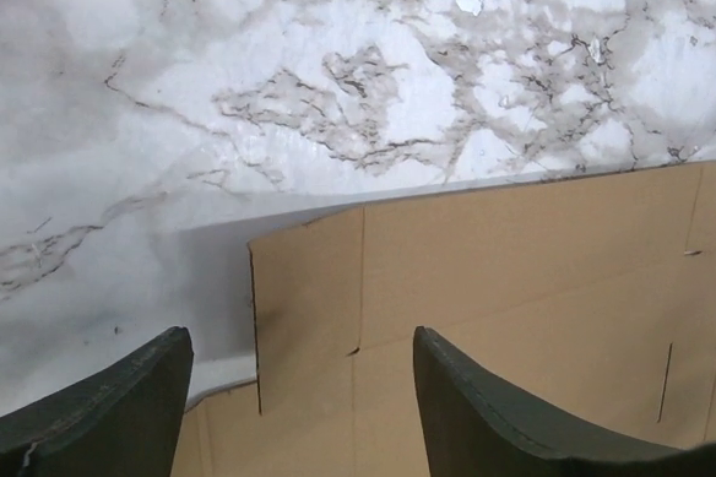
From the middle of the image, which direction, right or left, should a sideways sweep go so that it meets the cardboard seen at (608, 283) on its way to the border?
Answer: right
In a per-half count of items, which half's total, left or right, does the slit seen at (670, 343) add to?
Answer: right
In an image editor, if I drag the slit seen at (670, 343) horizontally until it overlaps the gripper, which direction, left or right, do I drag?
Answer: left
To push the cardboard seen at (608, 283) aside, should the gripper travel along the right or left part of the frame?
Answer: right
